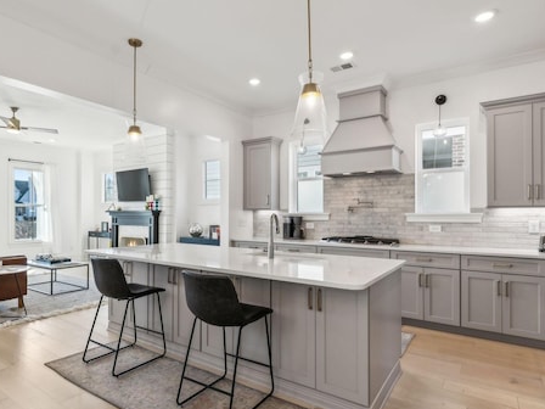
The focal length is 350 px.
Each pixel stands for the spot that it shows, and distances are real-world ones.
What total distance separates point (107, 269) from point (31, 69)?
1996 millimetres

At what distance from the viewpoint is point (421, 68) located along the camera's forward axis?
448 centimetres

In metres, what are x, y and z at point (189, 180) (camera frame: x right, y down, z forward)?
(-1.66, -0.46, 6.89)

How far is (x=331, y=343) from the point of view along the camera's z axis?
7.45ft

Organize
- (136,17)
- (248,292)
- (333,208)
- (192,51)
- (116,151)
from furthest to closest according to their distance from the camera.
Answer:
(116,151) > (333,208) > (192,51) > (136,17) > (248,292)

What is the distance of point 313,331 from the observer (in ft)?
7.67

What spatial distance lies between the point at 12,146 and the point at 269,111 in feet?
20.0

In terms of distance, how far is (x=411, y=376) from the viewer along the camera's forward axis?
285 cm

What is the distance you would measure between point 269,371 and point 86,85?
328cm

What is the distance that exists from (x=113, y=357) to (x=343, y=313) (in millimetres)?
2071

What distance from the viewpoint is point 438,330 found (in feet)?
13.1

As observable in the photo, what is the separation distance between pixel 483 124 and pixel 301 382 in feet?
12.1

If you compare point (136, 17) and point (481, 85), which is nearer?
point (136, 17)

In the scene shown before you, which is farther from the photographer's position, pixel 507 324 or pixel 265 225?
pixel 265 225

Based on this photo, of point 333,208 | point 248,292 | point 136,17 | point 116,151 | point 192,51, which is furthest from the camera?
point 116,151

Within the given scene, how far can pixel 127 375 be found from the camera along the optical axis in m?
2.60

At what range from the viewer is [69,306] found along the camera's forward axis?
4.41 metres

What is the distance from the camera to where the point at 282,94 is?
17.4 feet

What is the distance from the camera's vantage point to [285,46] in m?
3.85

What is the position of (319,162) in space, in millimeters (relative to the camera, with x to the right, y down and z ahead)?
(700, -637, 5604)

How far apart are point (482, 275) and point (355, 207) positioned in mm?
1790

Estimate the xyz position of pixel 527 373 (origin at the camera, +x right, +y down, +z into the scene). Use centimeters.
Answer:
(204, 137, 303)

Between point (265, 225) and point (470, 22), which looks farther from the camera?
point (265, 225)
